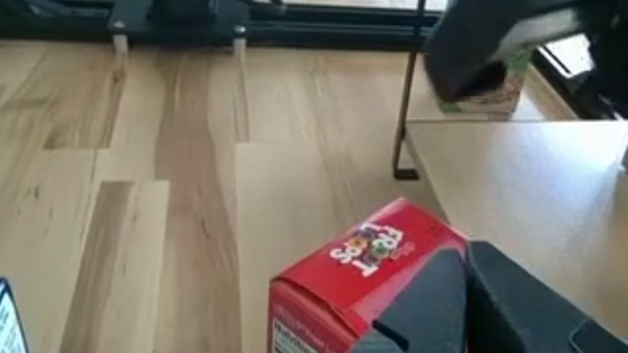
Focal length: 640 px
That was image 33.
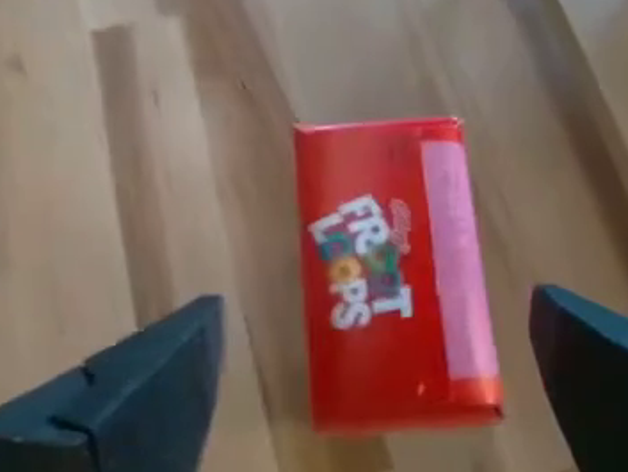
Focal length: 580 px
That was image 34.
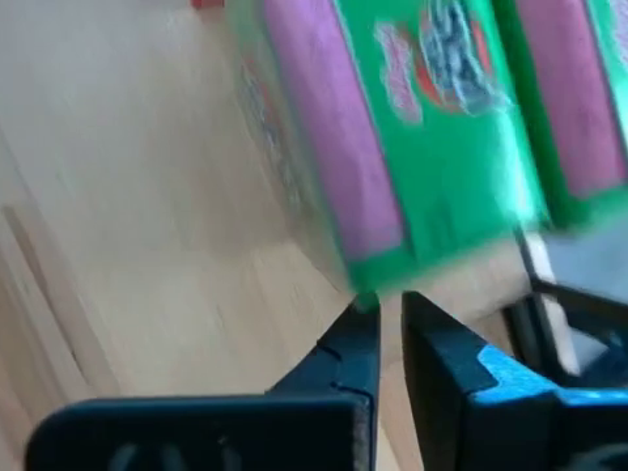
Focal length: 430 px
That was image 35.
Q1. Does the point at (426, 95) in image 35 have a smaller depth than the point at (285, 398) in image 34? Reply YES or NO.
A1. YES

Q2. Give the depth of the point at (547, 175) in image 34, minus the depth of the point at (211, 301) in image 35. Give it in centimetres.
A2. 7.8

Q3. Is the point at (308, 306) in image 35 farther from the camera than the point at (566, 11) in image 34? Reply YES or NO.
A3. NO

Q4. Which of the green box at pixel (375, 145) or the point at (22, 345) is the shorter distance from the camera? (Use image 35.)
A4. green box at pixel (375, 145)

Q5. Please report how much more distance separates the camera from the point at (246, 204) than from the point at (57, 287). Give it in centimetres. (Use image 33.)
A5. 6.9

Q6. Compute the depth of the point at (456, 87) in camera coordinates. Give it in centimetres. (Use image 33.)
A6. 18.4

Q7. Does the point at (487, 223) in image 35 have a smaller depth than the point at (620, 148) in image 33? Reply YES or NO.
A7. YES

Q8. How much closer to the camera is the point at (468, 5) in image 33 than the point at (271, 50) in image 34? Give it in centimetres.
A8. 11.5

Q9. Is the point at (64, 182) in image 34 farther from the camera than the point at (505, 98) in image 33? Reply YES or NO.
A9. NO

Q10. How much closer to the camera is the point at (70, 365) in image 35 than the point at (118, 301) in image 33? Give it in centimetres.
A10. 14.2

